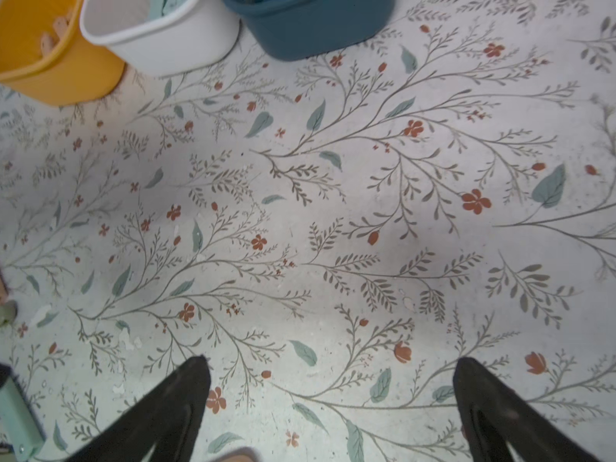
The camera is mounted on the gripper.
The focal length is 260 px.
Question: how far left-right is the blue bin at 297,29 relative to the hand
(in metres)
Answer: Maybe 0.033 m left.

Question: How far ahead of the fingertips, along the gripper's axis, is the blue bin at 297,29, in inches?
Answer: Close to 8.6 in.

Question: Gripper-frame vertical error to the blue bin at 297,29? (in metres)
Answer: It's 0.131 m up in the gripper's frame.

